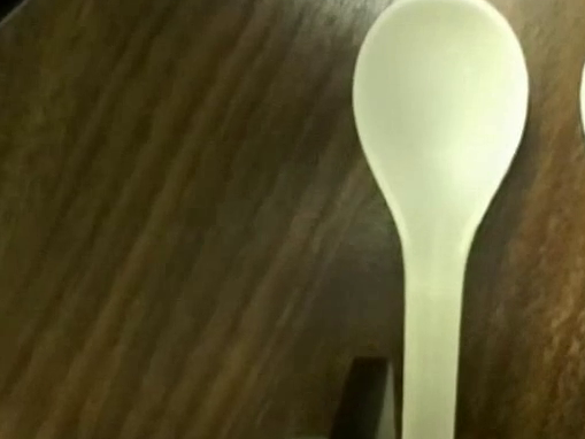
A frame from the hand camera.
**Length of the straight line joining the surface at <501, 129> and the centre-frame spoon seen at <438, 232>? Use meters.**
My estimate is 0.027 meters.

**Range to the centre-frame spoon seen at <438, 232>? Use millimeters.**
Its depth is about 186 millimeters.

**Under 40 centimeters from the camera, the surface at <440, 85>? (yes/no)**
yes

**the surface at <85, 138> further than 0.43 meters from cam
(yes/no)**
no

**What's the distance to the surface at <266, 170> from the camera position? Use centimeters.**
I'd estimate 19.5 centimeters.

